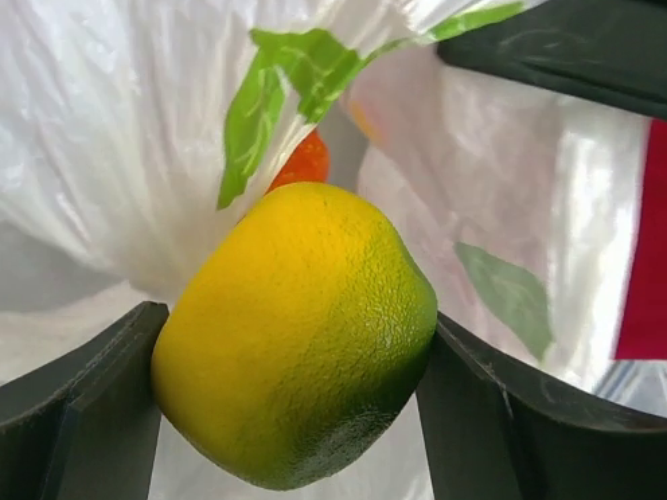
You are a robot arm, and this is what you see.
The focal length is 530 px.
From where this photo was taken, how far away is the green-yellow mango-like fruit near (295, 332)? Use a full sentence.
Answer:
Relative to the camera, the green-yellow mango-like fruit near (295, 332) sits at a depth of 10.5 cm.
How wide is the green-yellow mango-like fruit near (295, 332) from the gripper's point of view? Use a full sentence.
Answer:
The span of the green-yellow mango-like fruit near (295, 332) from edge to edge is 5.5 cm.
